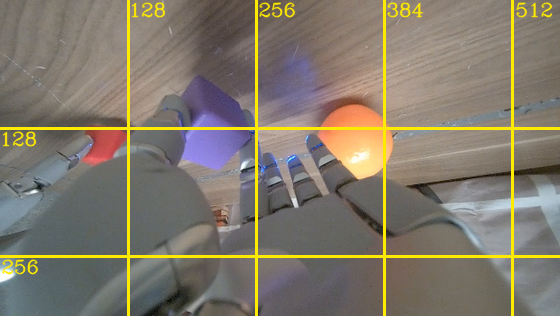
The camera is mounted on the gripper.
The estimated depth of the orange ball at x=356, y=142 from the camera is 7 inches.
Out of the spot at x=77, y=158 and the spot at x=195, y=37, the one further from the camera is the spot at x=77, y=158.
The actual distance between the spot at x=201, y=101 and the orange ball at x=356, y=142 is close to 5 inches.
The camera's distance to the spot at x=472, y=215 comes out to 15 inches.
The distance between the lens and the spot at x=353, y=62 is 6 inches.
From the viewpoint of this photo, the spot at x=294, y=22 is 5 inches away.
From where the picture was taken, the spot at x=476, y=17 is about 5 inches away.
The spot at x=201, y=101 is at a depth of 5 inches.
